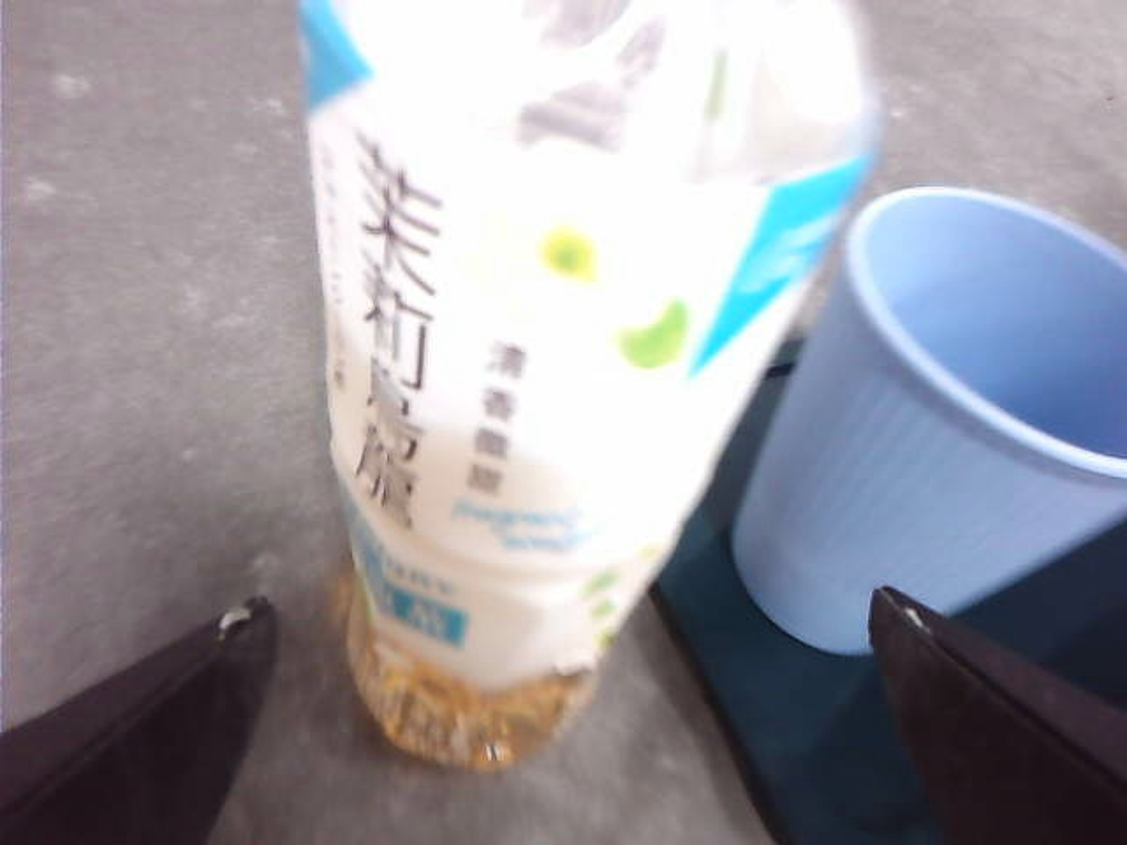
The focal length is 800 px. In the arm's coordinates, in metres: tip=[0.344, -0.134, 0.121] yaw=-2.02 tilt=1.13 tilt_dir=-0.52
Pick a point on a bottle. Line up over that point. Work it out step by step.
Bottle: pixel (585, 198)
Where the gripper would land: (583, 615)
Error right in the picture ≈ -0.010 m
Error up in the picture ≈ -0.002 m
Picture right, in the arm's axes = (cos(yaw), sin(yaw)) = (cos(-2.02), sin(-2.02)) = (-0.434, -0.901)
Picture up, in the arm's axes = (-sin(yaw), cos(yaw)) = (0.901, -0.434)
Move = error right × picture right + error up × picture up = -0.010 × (-0.434, -0.901) + (-0.002) × (0.901, -0.434) = (0.003, 0.010) m
Target = tip + move = (0.344, -0.134) + (0.003, 0.010) = (0.347, -0.124) m
Distance to move = √(0.003² + 0.010²) = 0.010 m
Lined up before the move (within 0.02 m)? 0.010 < 0.02, so yes
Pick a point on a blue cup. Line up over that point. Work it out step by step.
Blue cup: pixel (944, 449)
Where the gripper would land: (583, 615)
Error right in the picture ≈ 0.069 m
Error up in the picture ≈ 0.038 m
Picture right, in the arm's axes = (cos(yaw), sin(yaw)) = (cos(-2.02), sin(-2.02)) = (-0.434, -0.901)
Picture up, in the arm's axes = (-sin(yaw), cos(yaw)) = (0.901, -0.434)
Move = error right × picture right + error up × picture up = 0.069 × (-0.434, -0.901) + 0.038 × (0.901, -0.434) = (0.004, -0.079) m
Target = tip + move = (0.344, -0.134) + (0.004, -0.079) = (0.348, -0.213) m
Distance to move = √(0.004² + (-0.079)²) = 0.079 m
Lined up before the move (within 0.02 m)? 0.079 ≥ 0.02, so no
